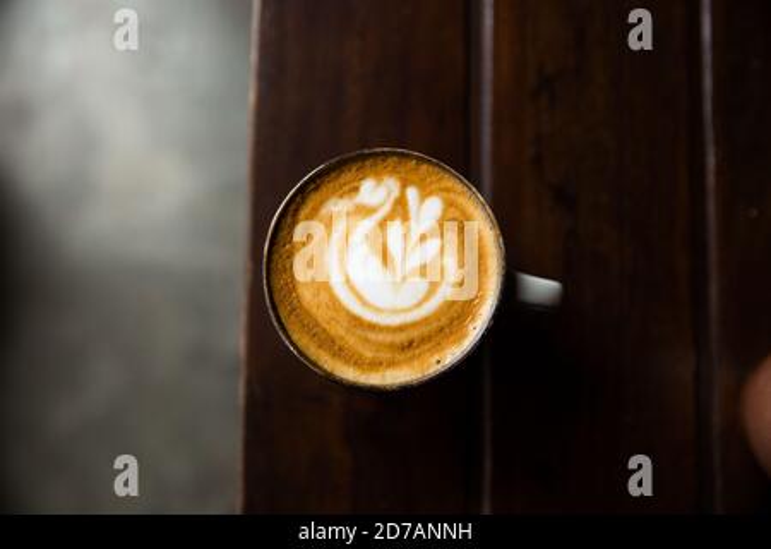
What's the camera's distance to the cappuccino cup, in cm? The range from the camera to the cappuccino cup is 42.5cm.
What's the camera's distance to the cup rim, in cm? The range from the camera to the cup rim is 42.0cm.
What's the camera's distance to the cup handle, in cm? The range from the camera to the cup handle is 45.8cm.
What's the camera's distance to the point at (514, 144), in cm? The range from the camera to the point at (514, 144) is 46.1cm.
